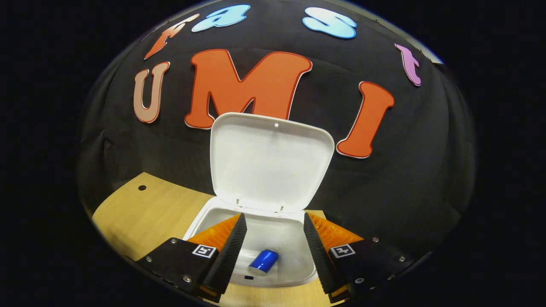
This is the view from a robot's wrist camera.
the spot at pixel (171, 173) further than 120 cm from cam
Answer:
No.
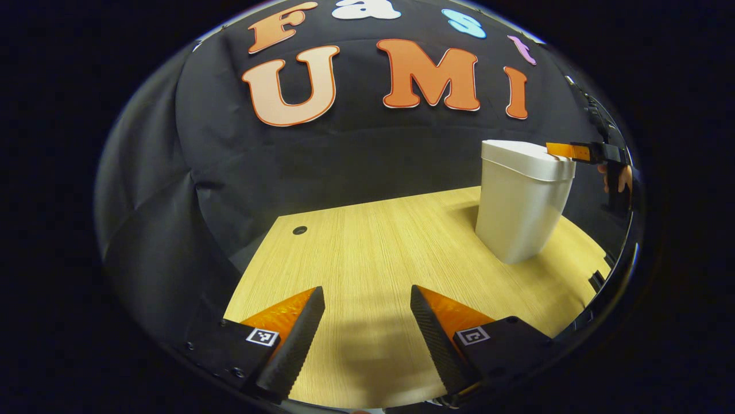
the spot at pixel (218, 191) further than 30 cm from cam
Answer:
Yes.
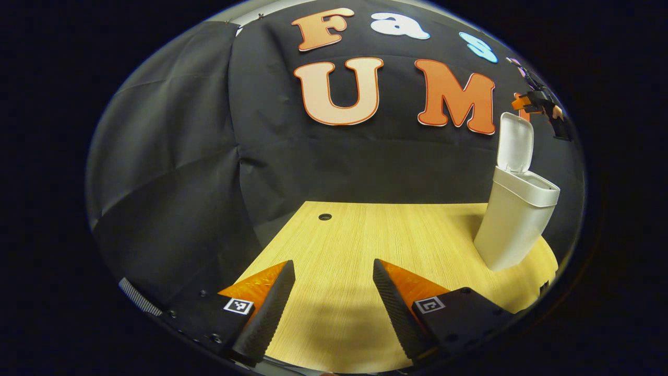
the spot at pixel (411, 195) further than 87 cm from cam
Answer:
No.
